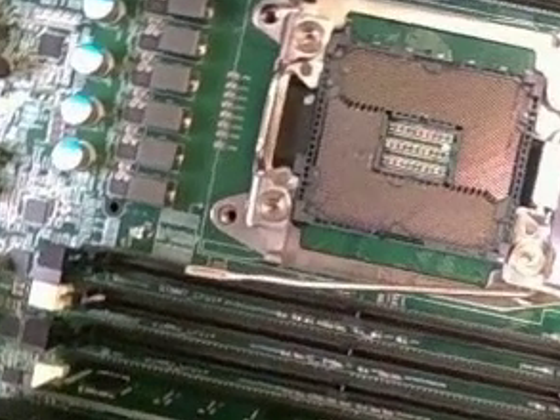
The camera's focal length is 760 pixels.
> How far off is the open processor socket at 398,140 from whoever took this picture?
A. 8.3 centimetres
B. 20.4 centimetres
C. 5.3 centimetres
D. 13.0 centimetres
B.
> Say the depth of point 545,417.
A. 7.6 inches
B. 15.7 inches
A.
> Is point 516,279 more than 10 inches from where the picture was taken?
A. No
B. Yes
A.
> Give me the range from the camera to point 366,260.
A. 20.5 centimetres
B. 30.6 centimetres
A.
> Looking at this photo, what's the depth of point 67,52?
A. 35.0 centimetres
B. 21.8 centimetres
B.
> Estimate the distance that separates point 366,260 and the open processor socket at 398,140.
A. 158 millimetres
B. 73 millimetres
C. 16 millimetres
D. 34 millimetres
D.
